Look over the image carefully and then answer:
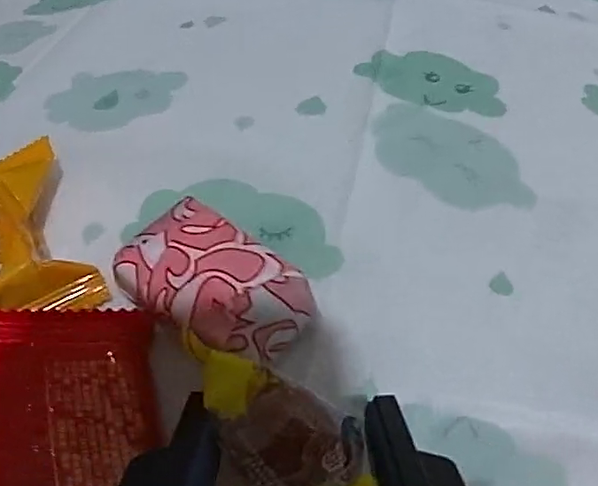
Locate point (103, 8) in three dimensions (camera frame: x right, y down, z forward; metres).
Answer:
(-0.118, -0.143, 0.294)

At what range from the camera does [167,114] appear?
0.719 feet

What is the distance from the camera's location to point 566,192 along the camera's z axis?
18.4 cm

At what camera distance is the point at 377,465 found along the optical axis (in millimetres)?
95

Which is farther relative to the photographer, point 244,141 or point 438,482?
point 244,141

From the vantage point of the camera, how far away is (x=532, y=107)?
21.6 cm

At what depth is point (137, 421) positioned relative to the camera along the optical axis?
0.390 feet

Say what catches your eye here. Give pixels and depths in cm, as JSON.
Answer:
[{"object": "pink wrapped block", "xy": [211, 276], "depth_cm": 13.6}, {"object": "small brown candy", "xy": [288, 444], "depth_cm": 9.9}, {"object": "red packet", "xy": [53, 412], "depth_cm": 11.3}]

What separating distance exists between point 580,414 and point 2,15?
0.39 meters

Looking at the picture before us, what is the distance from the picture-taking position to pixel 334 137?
204mm

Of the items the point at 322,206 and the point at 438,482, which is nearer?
the point at 438,482

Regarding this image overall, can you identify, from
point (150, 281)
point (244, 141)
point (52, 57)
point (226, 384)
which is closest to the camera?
point (226, 384)

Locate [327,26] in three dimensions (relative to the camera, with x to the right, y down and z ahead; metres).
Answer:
(0.015, -0.110, 0.261)

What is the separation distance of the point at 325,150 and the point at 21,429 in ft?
0.46

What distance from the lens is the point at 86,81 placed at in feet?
0.79

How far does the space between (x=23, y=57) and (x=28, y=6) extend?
0.08m

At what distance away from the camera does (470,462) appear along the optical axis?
0.413 feet

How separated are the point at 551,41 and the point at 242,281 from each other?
224 mm
